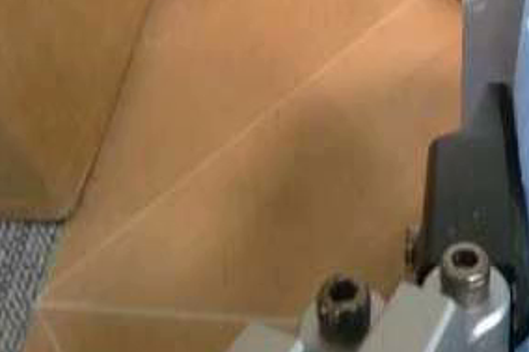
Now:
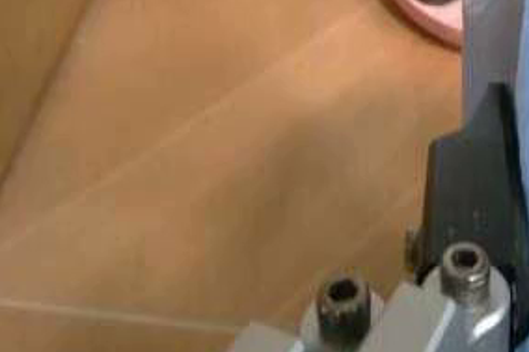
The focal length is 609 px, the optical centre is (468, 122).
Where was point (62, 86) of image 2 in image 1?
[133, 88]
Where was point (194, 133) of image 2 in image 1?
[265, 128]
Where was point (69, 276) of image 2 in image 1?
[157, 279]
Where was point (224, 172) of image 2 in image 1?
[297, 165]
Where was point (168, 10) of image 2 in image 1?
[229, 4]
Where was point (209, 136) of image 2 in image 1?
[280, 130]
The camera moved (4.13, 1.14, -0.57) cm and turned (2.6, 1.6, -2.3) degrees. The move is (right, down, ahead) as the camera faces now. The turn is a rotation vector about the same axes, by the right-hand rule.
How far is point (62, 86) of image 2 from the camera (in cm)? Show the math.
In image 1: (133, 88)
Lens distortion: small, but non-square pixels can throw off triangulation
Depth ≈ 46.0 cm
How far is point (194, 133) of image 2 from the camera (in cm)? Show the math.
In image 1: (265, 128)
Lens distortion: small
Without the rotation = (265, 128) rotated by (-2.6, -1.6, 2.3) degrees = (245, 147)
Disparity in x = 245 - 194 = 51 px
Pixels from centre = 245 - 468 = -223 px
Depth = (focal length · move right - pixels from centre · move ahead) / disparity = (609 · 4.13 - (-223) · (-0.57)) / 51 = (2515.17 - 127.11) / 51 = 2388.06 / 51 = 46.8 cm
